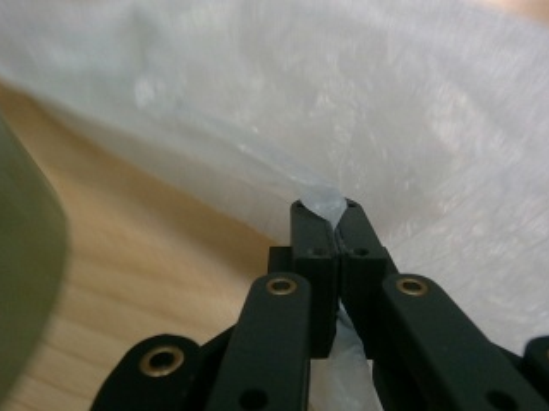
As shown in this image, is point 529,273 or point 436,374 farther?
point 529,273

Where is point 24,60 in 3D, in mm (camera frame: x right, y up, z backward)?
(-118, 68, -180)

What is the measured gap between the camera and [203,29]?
0.628ft

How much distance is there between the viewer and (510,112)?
6.15 inches

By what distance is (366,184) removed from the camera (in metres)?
0.134

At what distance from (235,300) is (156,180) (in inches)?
2.32

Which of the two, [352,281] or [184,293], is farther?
[184,293]

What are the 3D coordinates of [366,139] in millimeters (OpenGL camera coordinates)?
(38, 27, -152)

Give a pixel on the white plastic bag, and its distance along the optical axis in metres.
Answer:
(443, 129), 0.155 metres

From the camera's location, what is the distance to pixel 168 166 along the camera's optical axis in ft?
0.491

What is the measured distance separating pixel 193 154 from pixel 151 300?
0.057 metres

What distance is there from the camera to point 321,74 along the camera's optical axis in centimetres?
17.8

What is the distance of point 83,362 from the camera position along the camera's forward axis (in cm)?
11.2

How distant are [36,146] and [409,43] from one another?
0.184 m

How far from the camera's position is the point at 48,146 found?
0.170 metres

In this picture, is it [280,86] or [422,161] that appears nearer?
[422,161]

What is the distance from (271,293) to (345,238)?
0.025 m

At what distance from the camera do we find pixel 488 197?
0.434 ft
